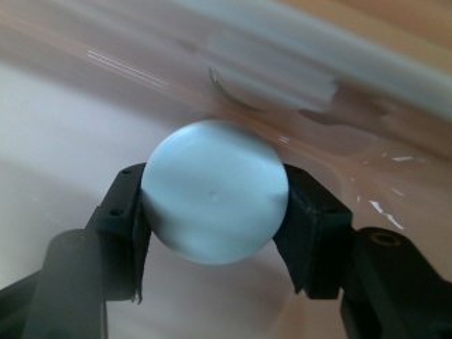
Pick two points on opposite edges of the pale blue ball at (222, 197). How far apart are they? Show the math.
Actual span ≈ 3.9 cm
Endpoints: (149, 161), (280, 227)
Span in the image = sqrt((280 - 149)^2 + (227 - 161)^2) = 147 px
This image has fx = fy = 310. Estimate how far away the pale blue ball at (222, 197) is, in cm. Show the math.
Depth = focal length * actual span / span in the image = 310 * 3.9 / 147 = 8.2 cm
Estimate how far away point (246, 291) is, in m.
0.16
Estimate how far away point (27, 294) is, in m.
0.06
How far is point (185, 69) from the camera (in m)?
0.14
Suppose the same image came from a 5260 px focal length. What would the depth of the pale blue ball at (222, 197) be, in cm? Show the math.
Depth = focal length * actual span / span in the image = 5260 * 3.9 / 147 = 139.6 cm
